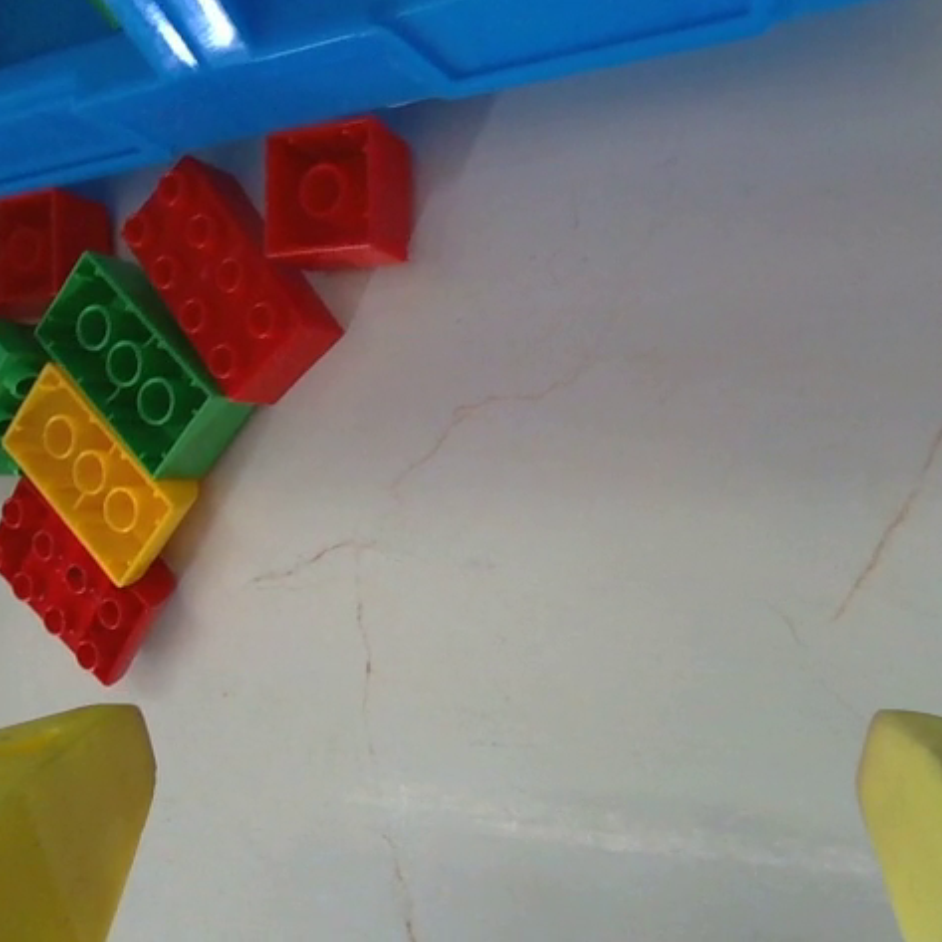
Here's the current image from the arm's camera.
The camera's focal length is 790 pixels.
left/right + up/down from the gripper axis to the green brick near (108, 327)
(in millimeters) No need to be exact.
Answer:
113 mm to the left; 8 mm up.
Teleop here — fingers closer to the red studded plastic brick near (257, 325) or the yellow lego near (122, 510)?
Answer:
The red studded plastic brick.
How much farther forward along the tool axis is the green brick near (108, 327) than the fingertips? (in millimeters) No need to be exact.
Answer:
146 mm.
